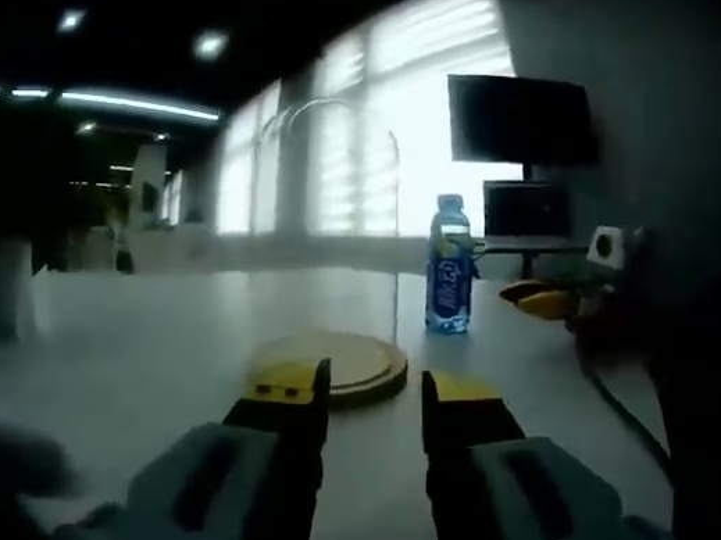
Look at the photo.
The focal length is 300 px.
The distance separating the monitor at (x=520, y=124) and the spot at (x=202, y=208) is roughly 15.4 ft.
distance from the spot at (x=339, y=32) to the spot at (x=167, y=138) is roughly 11.5 ft
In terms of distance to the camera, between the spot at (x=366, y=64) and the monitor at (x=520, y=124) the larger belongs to the spot at (x=366, y=64).
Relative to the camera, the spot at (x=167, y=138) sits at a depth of 12.4 ft.
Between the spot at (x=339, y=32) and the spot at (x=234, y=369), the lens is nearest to the spot at (x=234, y=369).
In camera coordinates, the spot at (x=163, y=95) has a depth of 8.5 ft.
